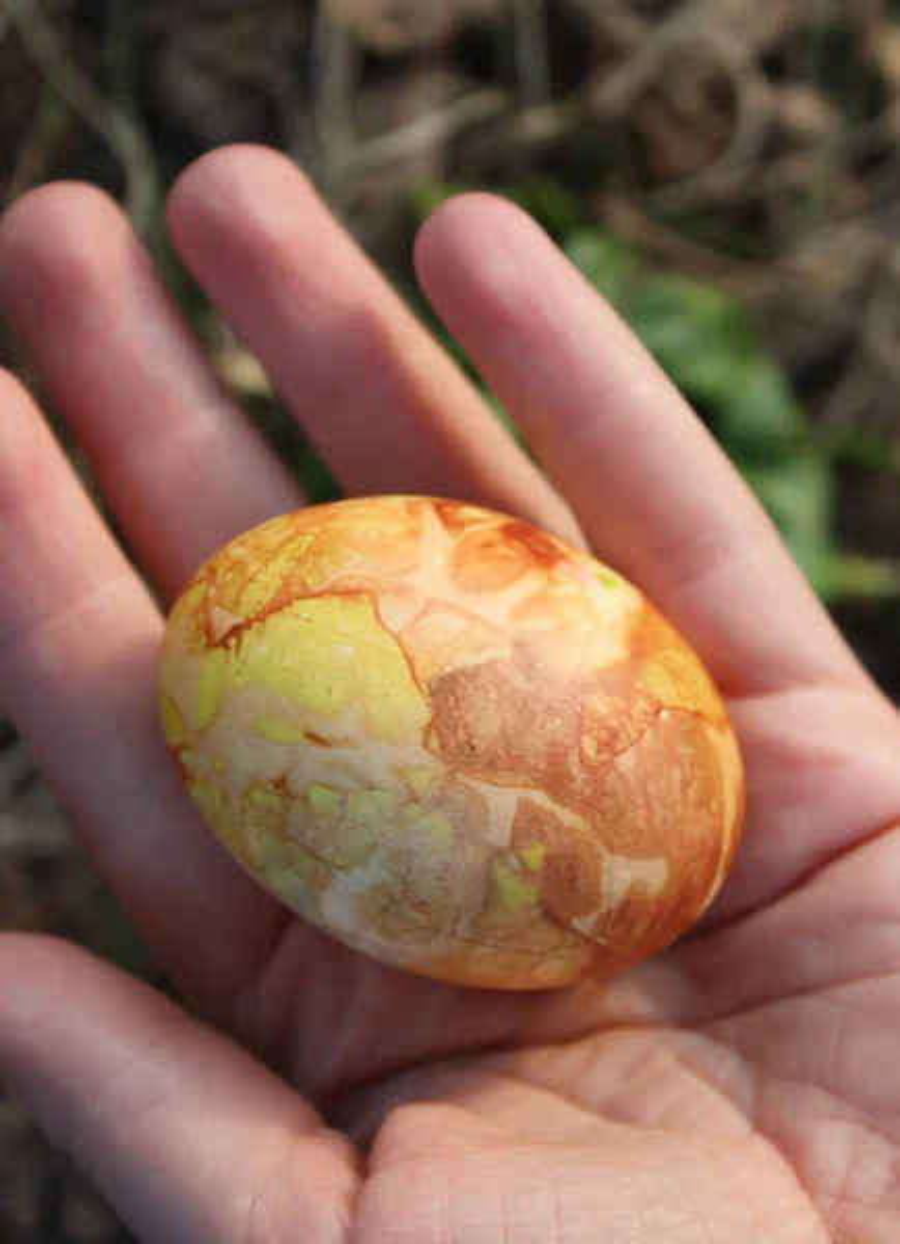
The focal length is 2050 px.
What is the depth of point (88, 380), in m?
0.223
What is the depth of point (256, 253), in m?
0.223
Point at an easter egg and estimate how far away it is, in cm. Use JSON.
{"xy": [451, 741], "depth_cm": 18.4}
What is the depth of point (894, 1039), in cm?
19.2
